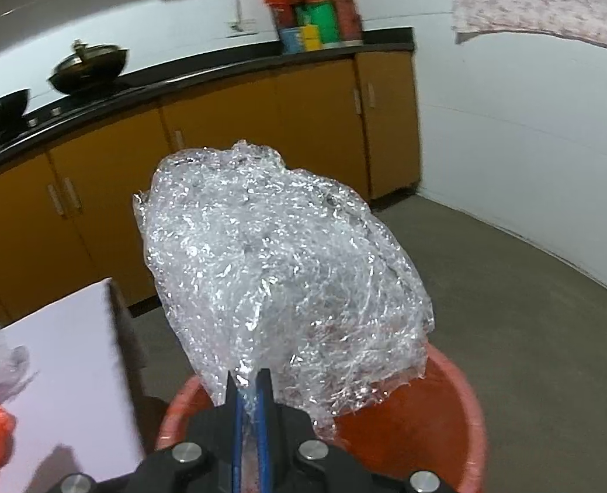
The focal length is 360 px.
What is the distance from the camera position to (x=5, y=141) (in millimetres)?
940

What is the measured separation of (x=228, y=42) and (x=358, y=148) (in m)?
0.839

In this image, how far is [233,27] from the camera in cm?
154.0

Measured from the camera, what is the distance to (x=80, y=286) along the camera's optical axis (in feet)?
3.462

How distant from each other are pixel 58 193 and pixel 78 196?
0.070 meters

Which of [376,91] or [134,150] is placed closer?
[134,150]

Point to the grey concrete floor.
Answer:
(572, 322)

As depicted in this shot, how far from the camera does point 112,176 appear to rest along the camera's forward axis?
1006mm

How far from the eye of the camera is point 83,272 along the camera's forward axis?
1.047 metres

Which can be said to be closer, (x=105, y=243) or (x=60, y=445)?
(x=60, y=445)

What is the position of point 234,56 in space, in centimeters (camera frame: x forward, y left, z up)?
(159.8, 30.5, 96.4)

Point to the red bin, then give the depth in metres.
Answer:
[467,421], 0.252 metres

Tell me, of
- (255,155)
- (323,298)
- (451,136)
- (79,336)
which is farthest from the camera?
(451,136)

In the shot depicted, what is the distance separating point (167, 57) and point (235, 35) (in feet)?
1.178

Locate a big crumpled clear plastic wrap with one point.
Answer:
[285,275]

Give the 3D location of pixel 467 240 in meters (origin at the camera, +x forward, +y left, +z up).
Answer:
(1.407, -0.693, 0.041)

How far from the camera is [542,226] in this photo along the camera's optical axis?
125.3cm

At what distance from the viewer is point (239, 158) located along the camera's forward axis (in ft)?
0.624

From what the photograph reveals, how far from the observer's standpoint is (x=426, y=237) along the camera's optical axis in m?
1.458

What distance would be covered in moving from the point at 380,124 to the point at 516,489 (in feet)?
4.653
